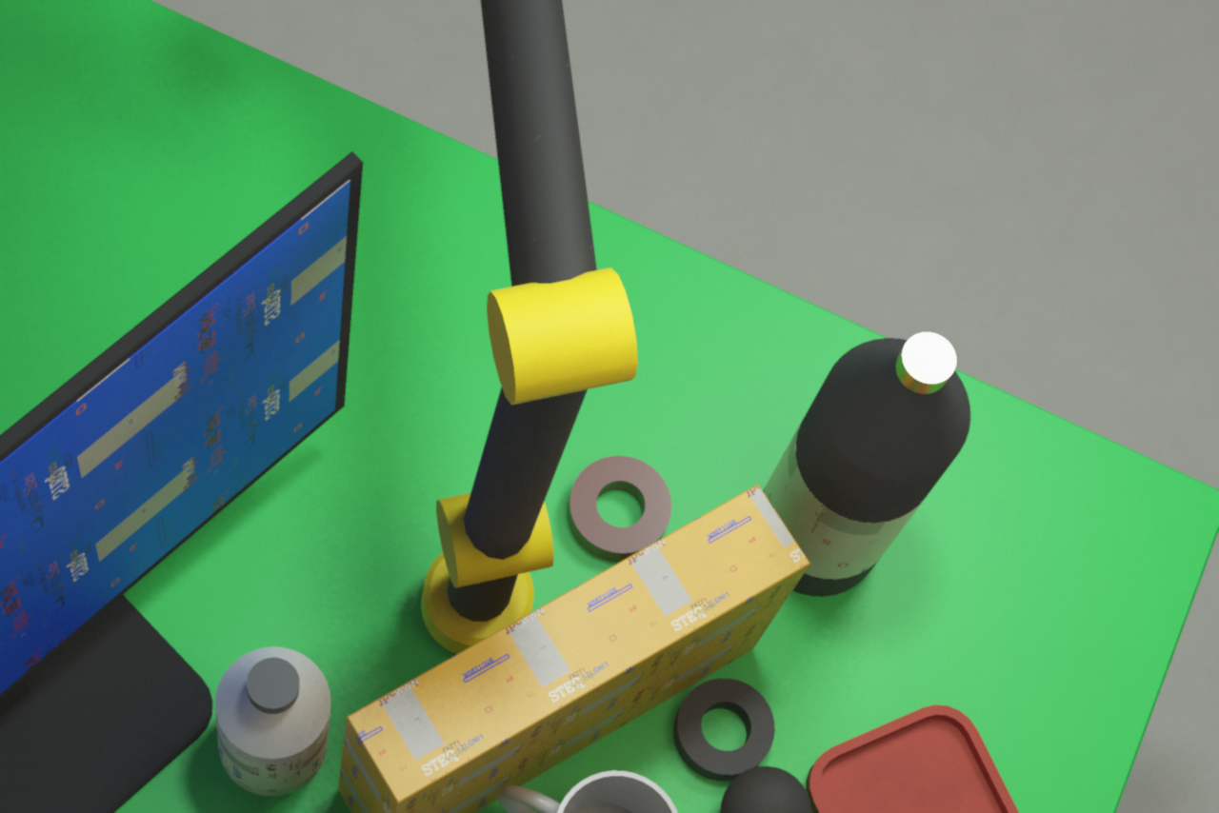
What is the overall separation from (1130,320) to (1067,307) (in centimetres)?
6.6

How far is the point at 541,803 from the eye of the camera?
59.49 inches

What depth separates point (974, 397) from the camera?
172.1 centimetres

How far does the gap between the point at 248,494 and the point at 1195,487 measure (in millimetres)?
637

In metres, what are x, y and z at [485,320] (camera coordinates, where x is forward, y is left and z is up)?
(1.696, 0.083, 0.058)

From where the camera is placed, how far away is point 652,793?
59.94 inches

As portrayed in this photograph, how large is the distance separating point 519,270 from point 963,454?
61.0 centimetres

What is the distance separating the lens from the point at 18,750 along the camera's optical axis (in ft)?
5.073

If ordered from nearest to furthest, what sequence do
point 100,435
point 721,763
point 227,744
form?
point 100,435, point 227,744, point 721,763

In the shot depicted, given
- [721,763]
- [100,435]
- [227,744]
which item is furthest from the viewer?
[721,763]

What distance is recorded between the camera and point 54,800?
1.538 m

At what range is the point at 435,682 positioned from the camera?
55.52 inches

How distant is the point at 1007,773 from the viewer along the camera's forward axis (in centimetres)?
163.0

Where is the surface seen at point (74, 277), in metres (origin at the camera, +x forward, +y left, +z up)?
(1.671, 0.353, 0.085)

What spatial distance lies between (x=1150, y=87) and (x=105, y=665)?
1460 mm

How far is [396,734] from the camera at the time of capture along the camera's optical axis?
139.7 centimetres

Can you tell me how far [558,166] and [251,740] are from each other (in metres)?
0.448

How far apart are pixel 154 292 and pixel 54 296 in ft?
0.213

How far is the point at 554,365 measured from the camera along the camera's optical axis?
3.752 ft

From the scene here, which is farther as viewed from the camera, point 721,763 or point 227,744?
point 721,763

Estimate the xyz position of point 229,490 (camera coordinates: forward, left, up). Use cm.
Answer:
(152.2, 22.8, -5.1)

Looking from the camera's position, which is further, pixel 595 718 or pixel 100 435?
pixel 595 718
